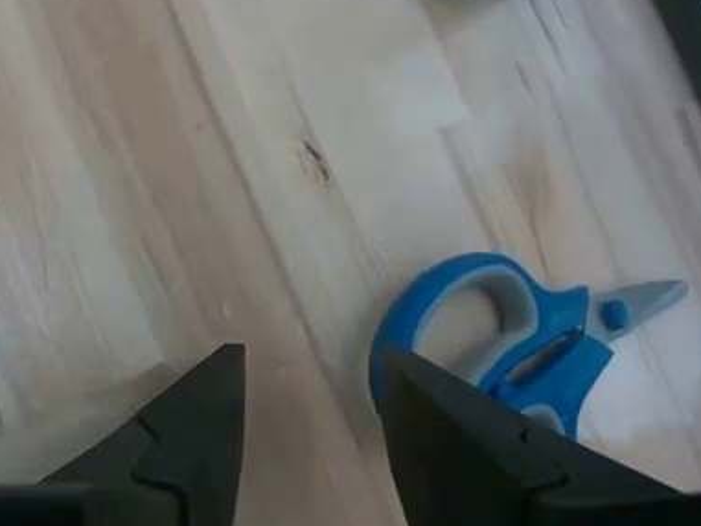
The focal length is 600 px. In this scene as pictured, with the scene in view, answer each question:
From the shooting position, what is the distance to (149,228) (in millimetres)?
109

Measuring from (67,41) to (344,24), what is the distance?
0.273ft

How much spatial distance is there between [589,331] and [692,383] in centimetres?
8.9

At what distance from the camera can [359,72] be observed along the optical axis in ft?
0.545

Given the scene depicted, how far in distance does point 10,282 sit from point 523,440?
0.078 m

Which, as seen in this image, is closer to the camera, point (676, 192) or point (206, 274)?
point (206, 274)

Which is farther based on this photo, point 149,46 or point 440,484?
point 149,46

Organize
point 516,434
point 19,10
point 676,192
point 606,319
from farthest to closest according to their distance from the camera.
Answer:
point 676,192 → point 606,319 → point 19,10 → point 516,434

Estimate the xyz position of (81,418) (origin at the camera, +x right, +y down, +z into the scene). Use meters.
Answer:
(-0.044, 0.025, 0.092)

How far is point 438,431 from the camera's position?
8.2 centimetres

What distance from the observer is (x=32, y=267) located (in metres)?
0.092

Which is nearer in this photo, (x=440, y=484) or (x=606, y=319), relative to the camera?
(x=440, y=484)

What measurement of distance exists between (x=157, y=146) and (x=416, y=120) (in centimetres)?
8.7

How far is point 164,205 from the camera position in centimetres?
11.3

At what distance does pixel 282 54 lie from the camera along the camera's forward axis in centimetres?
14.7

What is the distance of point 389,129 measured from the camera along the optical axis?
0.168m

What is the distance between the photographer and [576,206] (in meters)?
0.231

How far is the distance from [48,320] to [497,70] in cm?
17.9

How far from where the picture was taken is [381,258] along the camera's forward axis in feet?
0.498

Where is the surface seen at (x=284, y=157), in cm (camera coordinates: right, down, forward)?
(-1.6, -2.5, 13.8)

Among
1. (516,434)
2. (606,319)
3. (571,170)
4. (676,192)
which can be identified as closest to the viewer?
(516,434)

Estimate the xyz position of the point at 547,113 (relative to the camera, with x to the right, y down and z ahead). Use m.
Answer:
(0.072, -0.056, 0.236)

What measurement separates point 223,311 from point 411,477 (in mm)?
47
